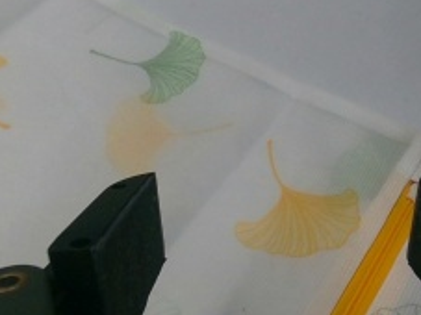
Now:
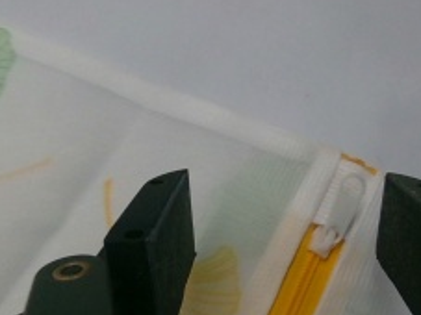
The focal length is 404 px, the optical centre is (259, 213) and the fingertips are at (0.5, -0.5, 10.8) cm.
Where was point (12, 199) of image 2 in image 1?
[206, 147]
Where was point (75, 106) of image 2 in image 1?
[245, 92]
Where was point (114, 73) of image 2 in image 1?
[270, 72]
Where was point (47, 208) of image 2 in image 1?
[229, 155]
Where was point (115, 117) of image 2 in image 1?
[273, 101]
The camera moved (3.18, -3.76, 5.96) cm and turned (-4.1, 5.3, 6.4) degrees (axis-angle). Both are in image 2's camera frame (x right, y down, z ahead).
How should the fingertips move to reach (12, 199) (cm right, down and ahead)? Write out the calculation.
Match in image 1: (206, 147)
Lens distortion: small
Corrected for the turn = (206, 147) rotated by (4.1, -5.3, -6.4) degrees = (157, 124)
Shift in x = 157 - 12 = 145 px
Pixels from centre = 157 - 259 = -102 px
Depth = (focal length × move right - pixels from centre × move ahead) / shift = (404 × 3.18 - (-102) × 5.96) / 145 = (1284.72 - (-607.92)) / 145 = 1892.64 / 145 = 13.1 cm
Right of the camera ≈ -8.2 cm
Down from the camera ≈ -0.5 cm
From the fingertips = (right, down, depth) - fingertips = (-8.2, -0.5, 13.1) - (0.5, -0.5, 10.8) = (-8.7, 0.0, 2.3) cm
If I closed now, would that point be between the fingertips? no
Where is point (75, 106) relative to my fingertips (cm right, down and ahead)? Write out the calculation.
Match in image 1: (245, 92)
Lens distortion: small
Corrected for the turn = (245, 92) rotated by (4.1, -5.3, -6.4) degrees = (191, 63)
Shift in x = 191 - 75 = 116 px
Pixels from centre = 191 - 259 = -68 px
Depth = (focal length × move right - pixels from centre × move ahead) / shift = (404 × 3.18 - (-68) × 5.96) / 116 = (1284.72 - (-405.28)) / 116 = 1690 / 116 = 14.6 cm
Right of the camera = (x - centre x) × depth / focal length = (75 - 259) × 14.6 / 404 = -6.6 cm
Down from the camera = (y - centre y) × depth / focal length = (106 - 213) × 14.6 / 404 = -3.9 cm
From the fingertips = (right, down, depth) - fingertips = (-6.6, -3.9, 14.6) - (0.5, -0.5, 10.8) = (-7.1, -3.4, 3.8) cm
If I closed now, would that point be between the fingertips? no
